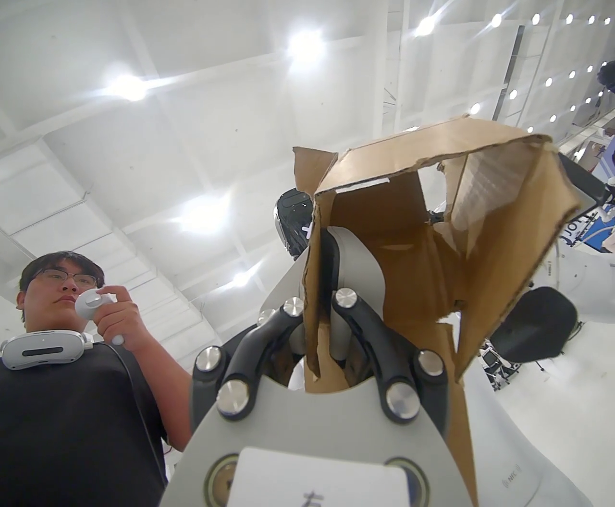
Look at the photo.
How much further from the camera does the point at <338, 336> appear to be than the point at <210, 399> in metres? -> 0.026 m
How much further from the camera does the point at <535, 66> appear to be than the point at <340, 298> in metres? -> 3.955 m
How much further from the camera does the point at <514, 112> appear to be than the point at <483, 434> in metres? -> 4.248 m
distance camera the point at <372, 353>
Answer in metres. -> 0.071 m
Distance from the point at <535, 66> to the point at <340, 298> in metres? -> 6.608 m
